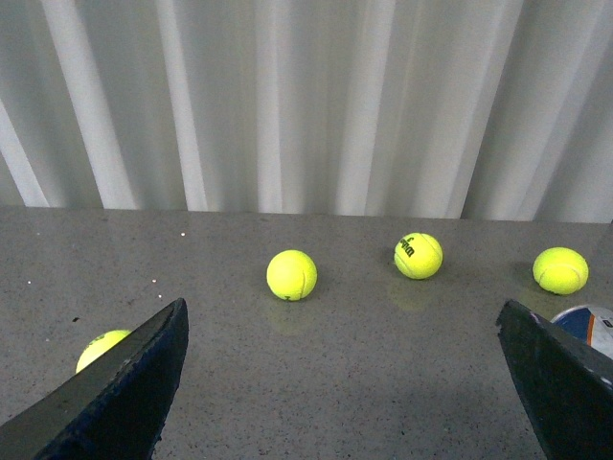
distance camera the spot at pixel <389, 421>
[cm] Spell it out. Thirty-eight centimetres.
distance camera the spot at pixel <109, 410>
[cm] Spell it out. Seven centimetres.
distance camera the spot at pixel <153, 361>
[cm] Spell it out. Eight centimetres.
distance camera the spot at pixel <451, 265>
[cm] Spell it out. Sixty-one centimetres.
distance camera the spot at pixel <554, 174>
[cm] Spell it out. Seventy-one centimetres.
